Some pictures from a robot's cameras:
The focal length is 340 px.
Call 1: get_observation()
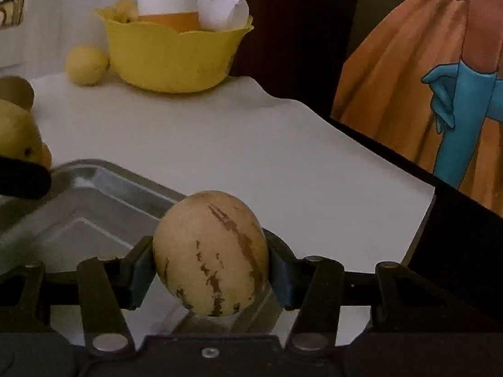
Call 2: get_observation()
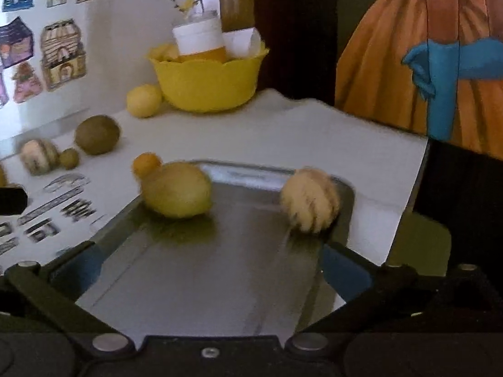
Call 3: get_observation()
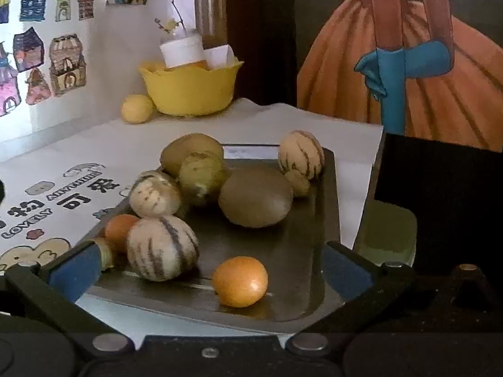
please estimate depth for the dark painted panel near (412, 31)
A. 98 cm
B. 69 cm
B
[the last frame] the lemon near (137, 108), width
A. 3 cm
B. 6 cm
B
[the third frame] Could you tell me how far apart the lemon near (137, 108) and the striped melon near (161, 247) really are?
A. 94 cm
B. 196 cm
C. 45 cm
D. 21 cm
C
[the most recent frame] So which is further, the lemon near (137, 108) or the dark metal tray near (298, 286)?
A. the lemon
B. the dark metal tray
A
